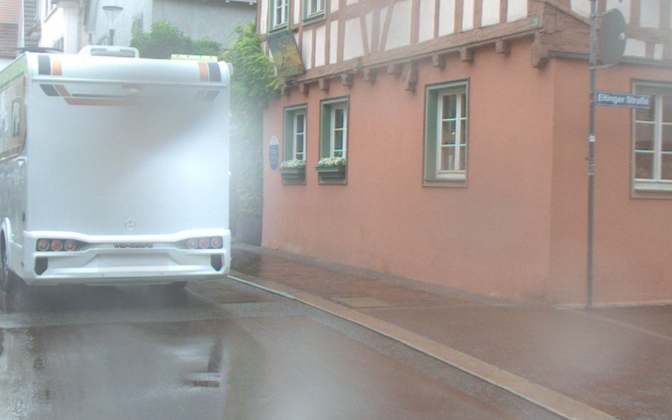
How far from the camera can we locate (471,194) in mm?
13754

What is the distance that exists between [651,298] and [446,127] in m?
3.59

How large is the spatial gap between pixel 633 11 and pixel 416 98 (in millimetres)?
3432

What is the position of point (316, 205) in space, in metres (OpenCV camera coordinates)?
(-0.33, -0.07, 18.06)

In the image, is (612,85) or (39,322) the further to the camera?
(612,85)

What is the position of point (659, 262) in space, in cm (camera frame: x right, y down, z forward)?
(379, 59, 1273)

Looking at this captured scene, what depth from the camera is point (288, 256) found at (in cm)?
1791

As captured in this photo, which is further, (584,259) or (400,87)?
(400,87)

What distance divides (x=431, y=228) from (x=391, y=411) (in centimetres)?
780

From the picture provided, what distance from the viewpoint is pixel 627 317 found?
11.3 m

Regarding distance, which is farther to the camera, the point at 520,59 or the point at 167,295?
the point at 520,59

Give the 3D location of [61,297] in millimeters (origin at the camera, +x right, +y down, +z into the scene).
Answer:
(-2783, 849, 10790)

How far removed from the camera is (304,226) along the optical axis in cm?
1843

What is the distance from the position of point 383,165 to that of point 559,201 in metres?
4.10

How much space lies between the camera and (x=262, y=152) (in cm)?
2039

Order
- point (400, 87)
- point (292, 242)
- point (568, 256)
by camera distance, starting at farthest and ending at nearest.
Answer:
1. point (292, 242)
2. point (400, 87)
3. point (568, 256)

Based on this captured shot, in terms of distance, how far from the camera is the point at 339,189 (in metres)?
17.2

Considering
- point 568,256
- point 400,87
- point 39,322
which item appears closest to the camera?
point 39,322

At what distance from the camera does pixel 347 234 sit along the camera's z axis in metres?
16.9

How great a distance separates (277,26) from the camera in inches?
765

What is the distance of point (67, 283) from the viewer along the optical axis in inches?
424

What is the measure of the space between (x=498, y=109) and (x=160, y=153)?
437 cm

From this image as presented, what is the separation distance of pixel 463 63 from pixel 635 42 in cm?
223
